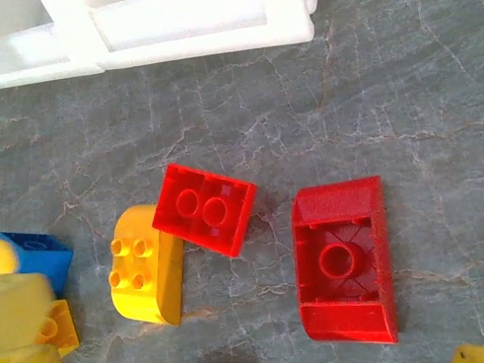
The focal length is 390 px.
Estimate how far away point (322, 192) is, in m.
0.150
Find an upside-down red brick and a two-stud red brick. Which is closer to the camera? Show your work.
Upside-down red brick: at (344, 261), depth ≈ 14.2 cm
Two-stud red brick: at (202, 209), depth ≈ 17.2 cm
Depths: 14.2 < 17.2
Closer: upside-down red brick
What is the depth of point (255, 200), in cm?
18.3
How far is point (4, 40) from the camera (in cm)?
22.4
